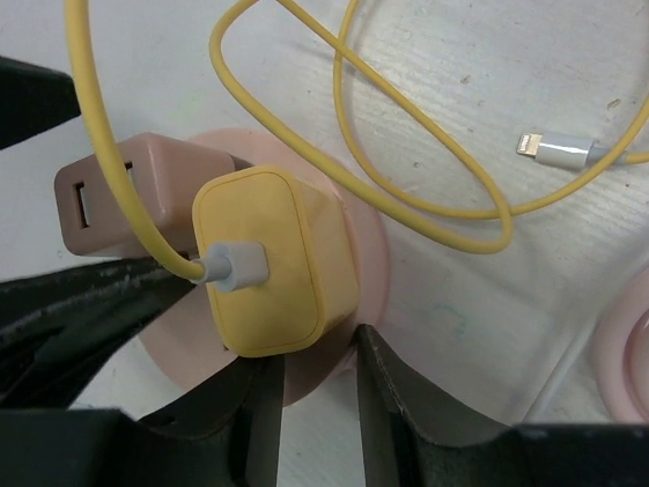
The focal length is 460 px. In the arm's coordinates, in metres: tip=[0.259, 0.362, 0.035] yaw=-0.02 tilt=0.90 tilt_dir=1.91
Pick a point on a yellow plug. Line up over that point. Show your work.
Yellow plug: pixel (275, 317)
Spot straight below the gripper: (320, 336)
Offset right in the image ≈ 0.010 m, ignoring height (the point only appears left of the landing spot because of the viewpoint)
Offset up in the image ≈ 0.012 m
Image right, in the arm's axes = (cos(yaw), sin(yaw)) = (cos(-0.02), sin(-0.02)) = (1.000, -0.020)
Image up, in the arm's axes = (-sin(yaw), cos(yaw)) = (0.020, 1.000)
Move = offset right * image right + offset up * image up = 0.010 * (1.000, -0.020) + 0.012 * (0.020, 1.000) = (0.010, 0.012) m
Goal = tip + move = (0.259, 0.362) + (0.010, 0.012) = (0.269, 0.374) m
Distance to move = sqrt(0.010^2 + 0.012^2) = 0.016 m
Lined up before moving (within 0.02 m)? 0.016 < 0.02, so yes
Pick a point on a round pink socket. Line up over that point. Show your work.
Round pink socket: pixel (181, 340)
Spot straight below the gripper: (320, 336)
Offset right in the image ≈ -0.054 m
Offset up in the image ≈ -0.005 m
Image right, in the arm's axes = (cos(yaw), sin(yaw)) = (cos(-0.02), sin(-0.02)) = (1.000, -0.020)
Image up, in the arm's axes = (-sin(yaw), cos(yaw)) = (0.020, 1.000)
Move = offset right * image right + offset up * image up = -0.054 * (1.000, -0.020) + (-0.005) * (0.020, 1.000) = (-0.054, -0.004) m
Goal = tip + move = (0.259, 0.362) + (-0.054, -0.004) = (0.205, 0.358) m
Distance to move = sqrt((-0.054)^2 + (-0.004)^2) = 0.054 m
Lined up before moving (within 0.02 m)? 0.054 >= 0.02, so no
